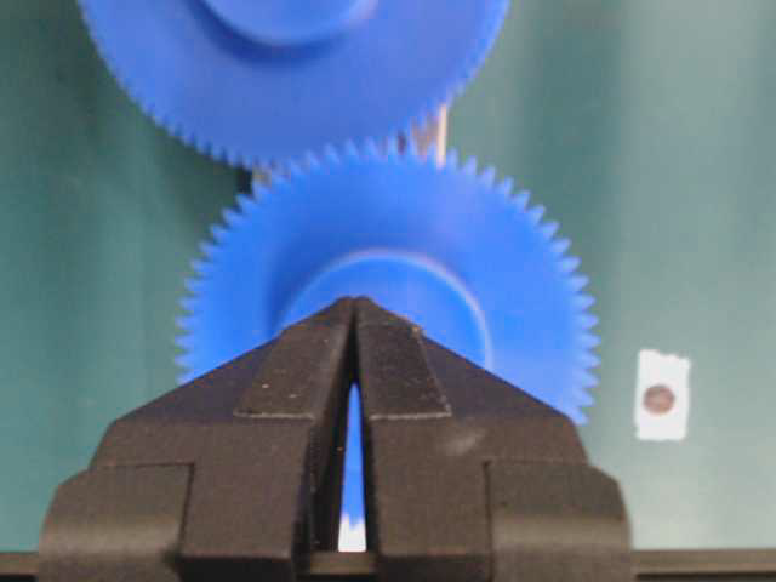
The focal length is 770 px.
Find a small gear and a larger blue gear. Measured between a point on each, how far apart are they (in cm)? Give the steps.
Small gear: at (449, 249), depth ~ 19.8 cm
Larger blue gear: at (264, 81), depth ~ 21.0 cm
Difference in the image plane ~ 6.7 cm
Depth difference = 21.0 - 19.8 = 1.2 cm
Straight-line distance = sqrt(difference in the image plane**2 + depth difference**2) = sqrt(6.7**2 + 1.2**2) = 6.8 cm
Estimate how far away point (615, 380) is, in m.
0.261
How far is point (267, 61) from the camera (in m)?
0.209
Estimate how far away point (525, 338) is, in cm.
19.9
